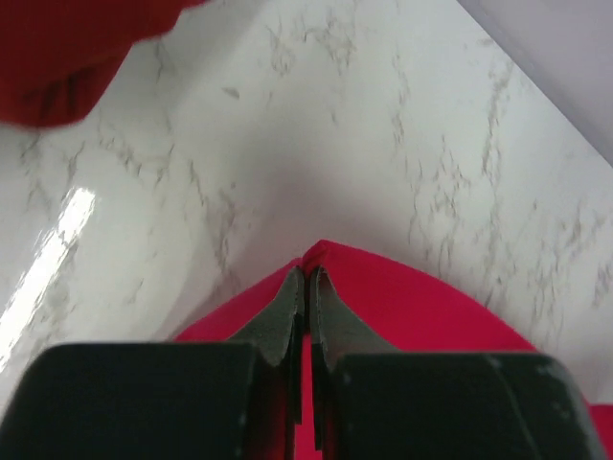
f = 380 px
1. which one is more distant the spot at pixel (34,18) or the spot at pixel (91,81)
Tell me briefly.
Looks like the spot at pixel (91,81).
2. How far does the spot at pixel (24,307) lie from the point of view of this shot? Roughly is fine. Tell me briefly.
224 millimeters, roughly.
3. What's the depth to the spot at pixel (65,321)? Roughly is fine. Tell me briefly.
233 millimeters, roughly.
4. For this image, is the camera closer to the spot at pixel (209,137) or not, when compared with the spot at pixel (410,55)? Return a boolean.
True
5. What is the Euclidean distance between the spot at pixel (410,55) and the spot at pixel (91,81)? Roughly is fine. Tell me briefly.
Somewhere around 245 millimeters.
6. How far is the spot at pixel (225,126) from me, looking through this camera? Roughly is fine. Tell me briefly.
It's 253 millimeters away.
